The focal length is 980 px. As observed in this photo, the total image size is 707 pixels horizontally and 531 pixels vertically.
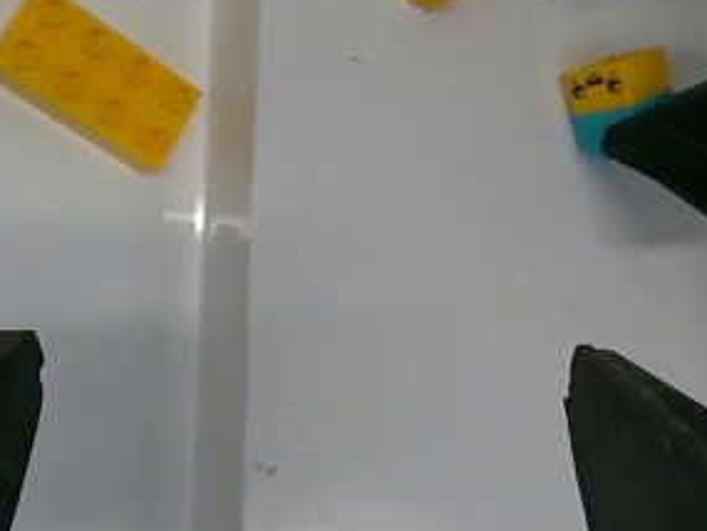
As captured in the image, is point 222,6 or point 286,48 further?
point 286,48

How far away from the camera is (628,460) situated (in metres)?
0.117

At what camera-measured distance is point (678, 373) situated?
0.479 metres

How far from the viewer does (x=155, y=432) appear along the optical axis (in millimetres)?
341

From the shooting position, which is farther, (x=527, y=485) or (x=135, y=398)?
(x=527, y=485)

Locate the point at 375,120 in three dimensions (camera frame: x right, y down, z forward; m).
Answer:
(0.009, -0.058, 0.387)

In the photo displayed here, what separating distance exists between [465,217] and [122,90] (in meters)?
0.160

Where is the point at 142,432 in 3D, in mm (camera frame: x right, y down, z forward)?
(-73, 58, 339)

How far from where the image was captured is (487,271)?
41.7 centimetres

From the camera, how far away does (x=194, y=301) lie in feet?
1.138

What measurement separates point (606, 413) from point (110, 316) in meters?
0.235

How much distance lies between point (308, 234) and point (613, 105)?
5.96 inches

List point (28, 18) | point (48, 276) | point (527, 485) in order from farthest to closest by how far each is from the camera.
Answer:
point (527, 485), point (48, 276), point (28, 18)

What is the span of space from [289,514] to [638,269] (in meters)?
0.206

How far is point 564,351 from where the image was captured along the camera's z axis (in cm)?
44.1

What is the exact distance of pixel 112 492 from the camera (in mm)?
334

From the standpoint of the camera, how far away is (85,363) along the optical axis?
1.075 ft

